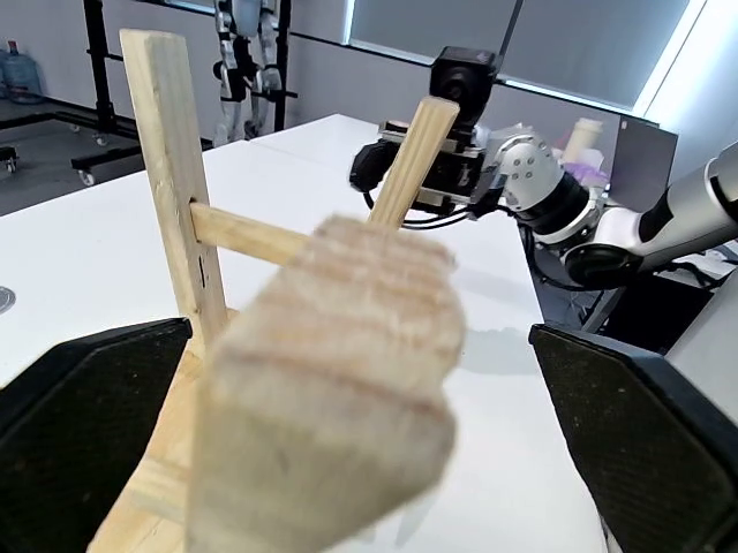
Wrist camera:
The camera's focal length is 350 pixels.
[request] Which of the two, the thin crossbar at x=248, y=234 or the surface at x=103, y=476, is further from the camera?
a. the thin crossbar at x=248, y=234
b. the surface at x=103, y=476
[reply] a
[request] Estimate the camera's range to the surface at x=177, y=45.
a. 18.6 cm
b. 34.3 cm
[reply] a
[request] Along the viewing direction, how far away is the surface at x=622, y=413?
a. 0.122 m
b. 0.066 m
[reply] b
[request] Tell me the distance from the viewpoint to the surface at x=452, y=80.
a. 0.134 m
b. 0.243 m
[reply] b
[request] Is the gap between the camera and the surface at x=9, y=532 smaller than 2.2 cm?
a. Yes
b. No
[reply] b
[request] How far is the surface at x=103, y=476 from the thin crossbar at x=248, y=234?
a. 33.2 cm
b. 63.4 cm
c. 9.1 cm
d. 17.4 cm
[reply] d
